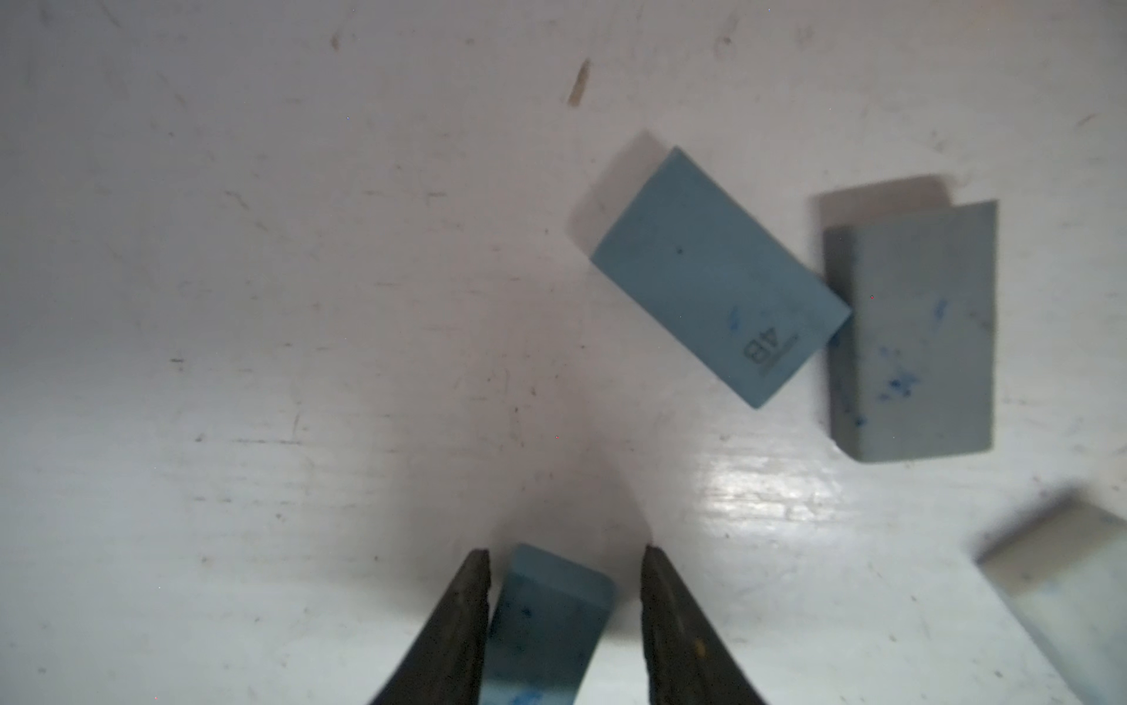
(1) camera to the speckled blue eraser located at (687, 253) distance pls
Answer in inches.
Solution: ~2.8 in
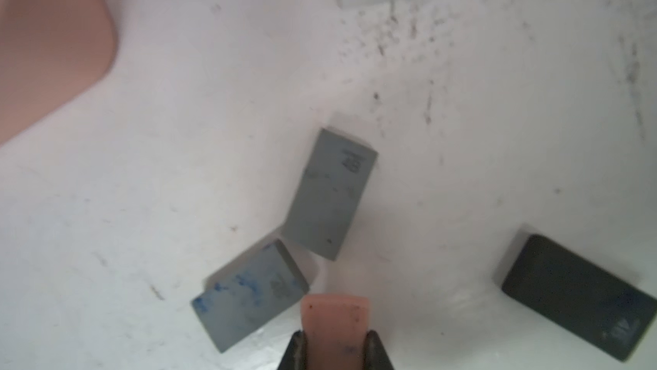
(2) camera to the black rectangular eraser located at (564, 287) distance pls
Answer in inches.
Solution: ~3.8 in
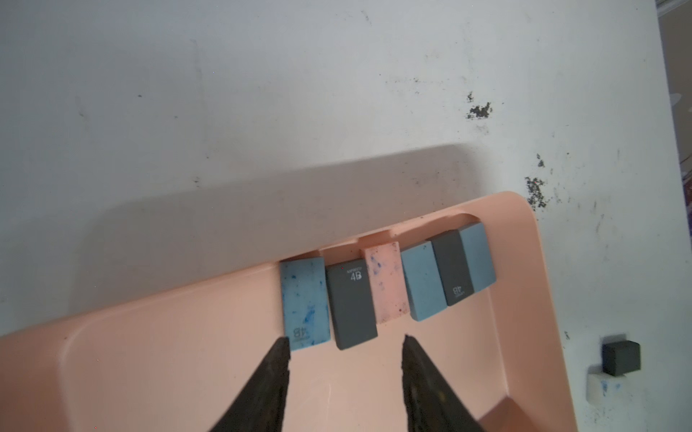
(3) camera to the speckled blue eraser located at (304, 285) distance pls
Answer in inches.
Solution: ~5.2 in
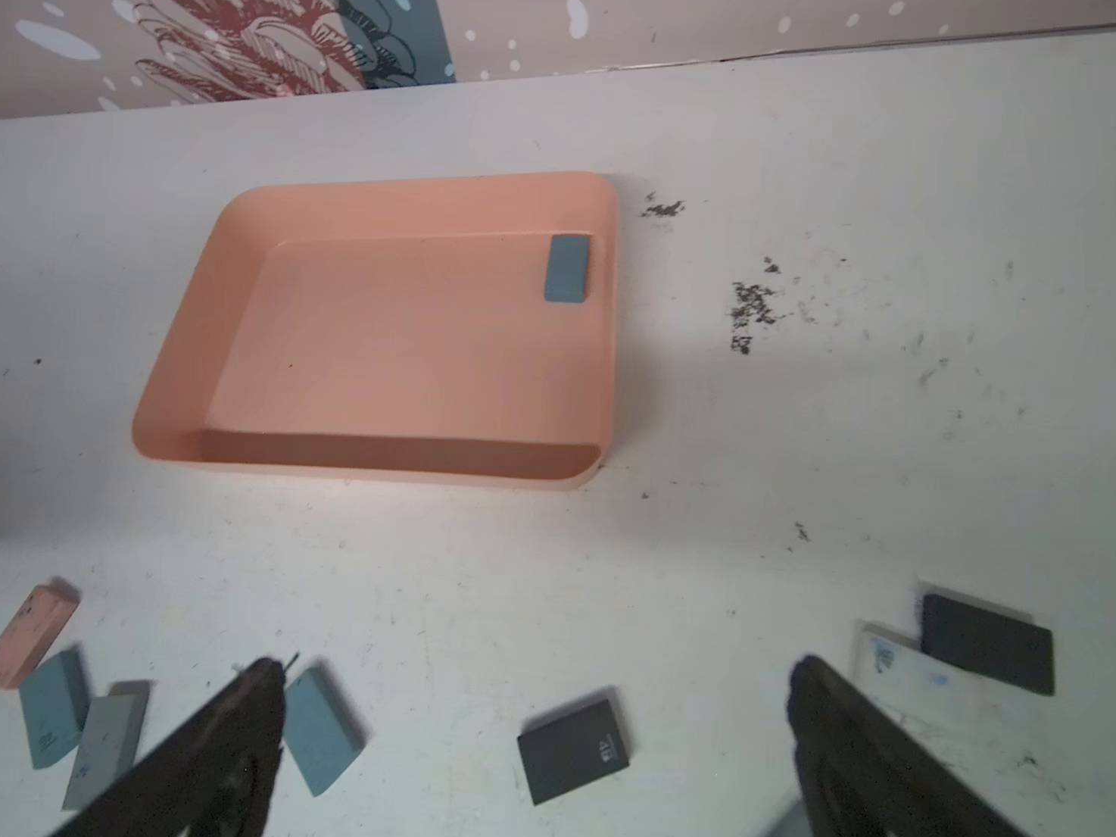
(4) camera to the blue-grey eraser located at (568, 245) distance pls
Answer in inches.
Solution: ~13.1 in
